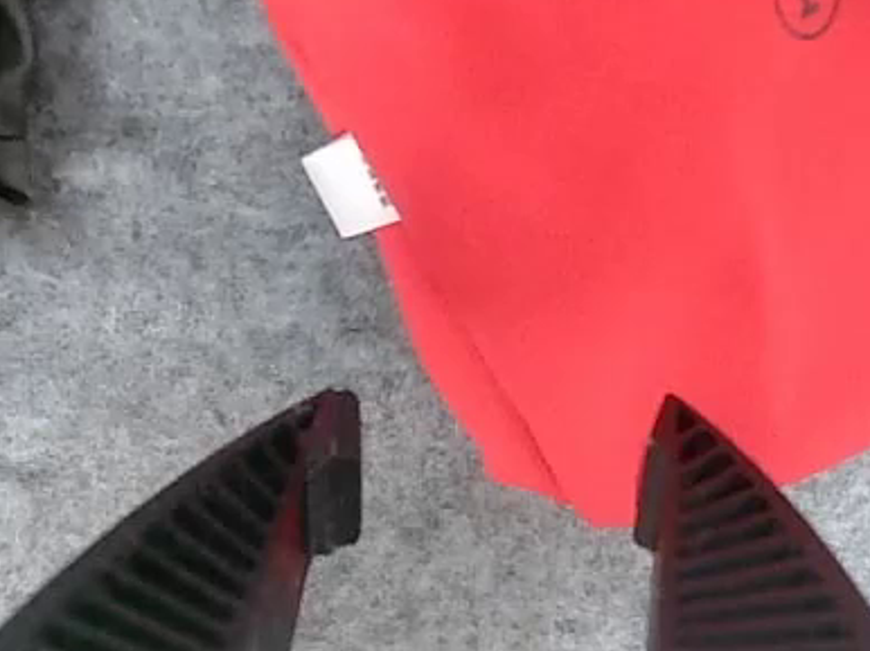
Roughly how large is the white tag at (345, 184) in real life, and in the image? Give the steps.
Actual size: about 1.5 cm
Edges: (322, 144), (374, 233)
Apparent size = sqrt((374 - 322)^2 + (233 - 144)^2) = 103 px
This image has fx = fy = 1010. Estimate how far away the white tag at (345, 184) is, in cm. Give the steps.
Distance from the camera = focal length * actual size / apparent size = 1010 * 1.5 / 103 = 14.7 cm
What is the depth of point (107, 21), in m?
0.177
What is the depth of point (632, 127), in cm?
14.4
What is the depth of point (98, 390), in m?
0.198
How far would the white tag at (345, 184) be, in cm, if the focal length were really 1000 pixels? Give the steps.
Distance from the camera = focal length * actual size / apparent size = 1000 * 1.5 / 103 = 14.6 cm
